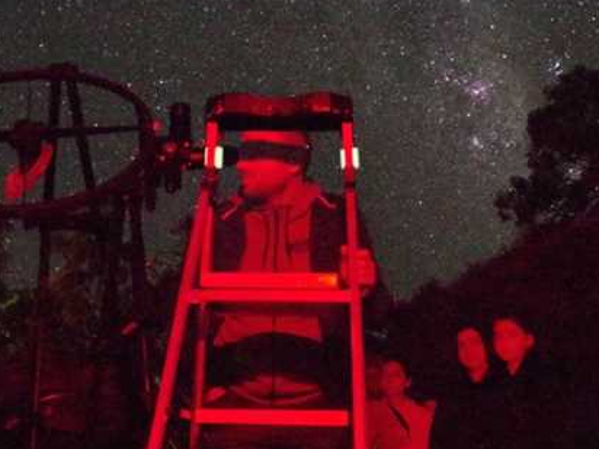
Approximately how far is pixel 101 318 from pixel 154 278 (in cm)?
1789

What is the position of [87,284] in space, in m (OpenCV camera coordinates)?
(-4.83, 1.35, 24.76)

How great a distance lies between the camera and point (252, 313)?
4.01 metres

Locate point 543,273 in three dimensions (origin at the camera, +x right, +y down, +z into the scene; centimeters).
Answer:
(373, 76, 1613)

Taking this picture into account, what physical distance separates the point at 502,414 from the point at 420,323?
11191mm

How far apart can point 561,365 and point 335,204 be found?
5.11m

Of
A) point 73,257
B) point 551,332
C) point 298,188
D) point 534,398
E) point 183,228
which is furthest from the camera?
point 73,257

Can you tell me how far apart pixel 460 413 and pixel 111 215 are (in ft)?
8.86

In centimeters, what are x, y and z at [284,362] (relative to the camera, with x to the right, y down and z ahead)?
(-5, 51, 396)

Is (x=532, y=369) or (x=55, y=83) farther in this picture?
(x=532, y=369)

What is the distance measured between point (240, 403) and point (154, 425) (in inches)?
26.5

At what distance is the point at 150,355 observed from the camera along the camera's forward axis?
3899mm

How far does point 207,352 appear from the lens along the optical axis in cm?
413

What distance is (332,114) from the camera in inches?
160

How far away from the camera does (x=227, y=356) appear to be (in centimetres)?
412

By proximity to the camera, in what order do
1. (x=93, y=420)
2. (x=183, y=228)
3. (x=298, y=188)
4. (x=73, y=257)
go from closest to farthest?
1. (x=93, y=420)
2. (x=298, y=188)
3. (x=183, y=228)
4. (x=73, y=257)

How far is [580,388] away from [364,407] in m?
12.3

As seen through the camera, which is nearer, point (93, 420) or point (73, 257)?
point (93, 420)

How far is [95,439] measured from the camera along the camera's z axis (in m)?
3.81

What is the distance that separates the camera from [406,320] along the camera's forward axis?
1687 centimetres

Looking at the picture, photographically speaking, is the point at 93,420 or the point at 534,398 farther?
the point at 534,398

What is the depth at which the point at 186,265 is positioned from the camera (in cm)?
361

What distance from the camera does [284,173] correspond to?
4250mm
